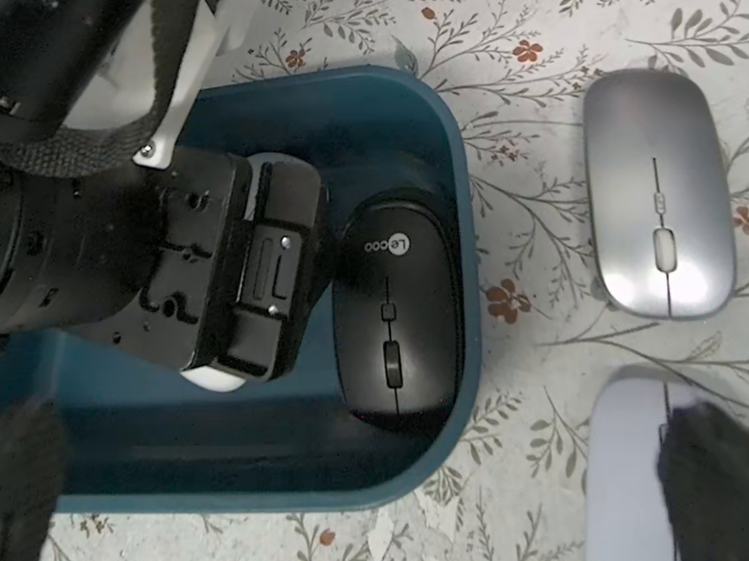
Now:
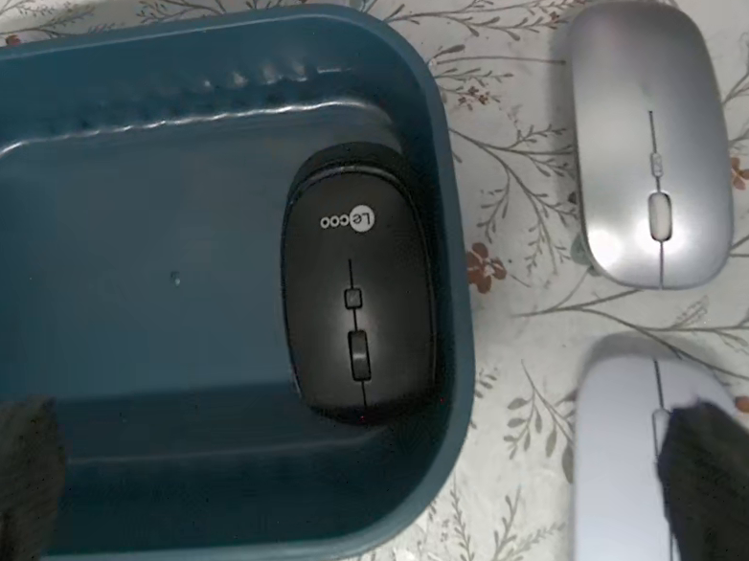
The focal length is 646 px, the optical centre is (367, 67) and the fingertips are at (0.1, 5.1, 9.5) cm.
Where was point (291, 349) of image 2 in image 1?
[337, 357]
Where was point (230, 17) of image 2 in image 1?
[293, 77]
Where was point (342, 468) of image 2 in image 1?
[376, 467]
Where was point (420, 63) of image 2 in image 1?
[451, 118]
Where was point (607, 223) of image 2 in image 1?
[618, 257]
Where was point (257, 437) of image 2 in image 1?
[304, 437]
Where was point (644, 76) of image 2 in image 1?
[648, 128]
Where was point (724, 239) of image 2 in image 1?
[729, 274]
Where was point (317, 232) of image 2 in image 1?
[362, 255]
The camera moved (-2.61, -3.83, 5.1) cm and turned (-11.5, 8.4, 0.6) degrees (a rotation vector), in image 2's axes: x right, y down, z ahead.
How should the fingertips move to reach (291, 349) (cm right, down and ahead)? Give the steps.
In image 1: (337, 357)
Lens distortion: small
Without the rotation = (337, 357) rotated by (11.5, -8.4, -0.6) degrees = (248, 216)
Parallax in y = 216 - 349 = -133 px
Pixels from centre = 216 - 67 = 149 px
Depth = (focal length * move down - pixels from centre * move ahead) / parallax = (646 * (-3.83) - 149 * 5.1) / (-133) = (-2474.18 - 759.9) / (-133) = -3234.08 / (-133) = 24.3 cm
Right of the camera: about -2.8 cm
Down from the camera: about 9.9 cm
From the fingertips = (right, down, depth) - fingertips = (-2.8, 9.9, 24.3) - (0.1, 5.1, 9.5) = (-2.9, 4.8, 14.8) cm
Between the fingers? no
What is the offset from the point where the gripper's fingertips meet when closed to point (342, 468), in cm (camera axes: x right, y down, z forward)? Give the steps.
In image 1: (376, 467)
Lens distortion: small
Without the rotation = (376, 467) rotated by (11.5, -8.4, -0.6) degrees = (287, 308)
Parallax in y = 308 - 468 = -160 px
Pixels from centre = 308 - 67 = 241 px
Depth = (focal length * move down - pixels from centre * move ahead) / parallax = (646 * (-3.83) - 241 * 5.1) / (-160) = (-2474.18 - 1229.1) / (-160) = -3703.28 / (-160) = 23.1 cm
Right of the camera: about -0.9 cm
Down from the camera: about 13.4 cm
From the fingertips = (right, down, depth) - fingertips = (-0.9, 13.4, 23.1) - (0.1, 5.1, 9.5) = (-1.0, 8.3, 13.6) cm
Between the fingers? no
